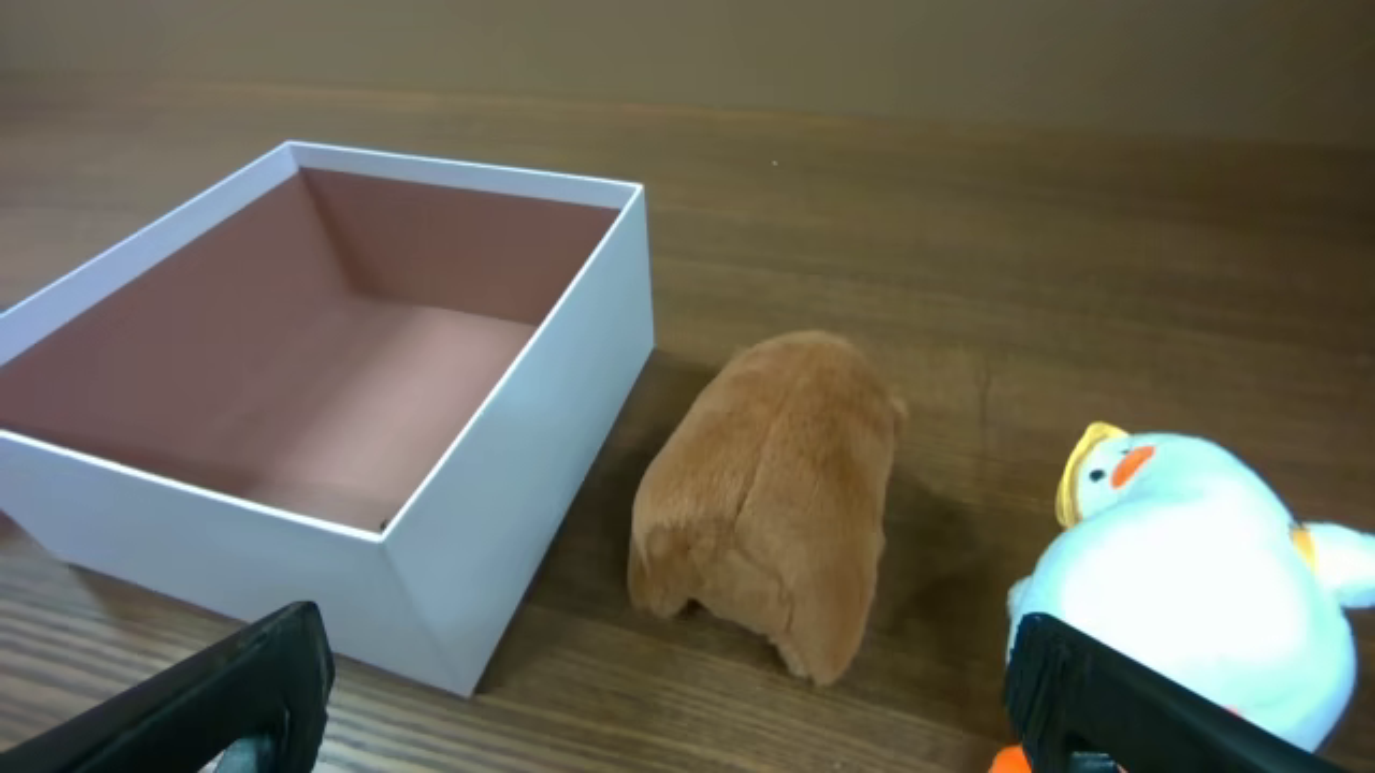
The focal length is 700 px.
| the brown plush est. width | 71 millimeters |
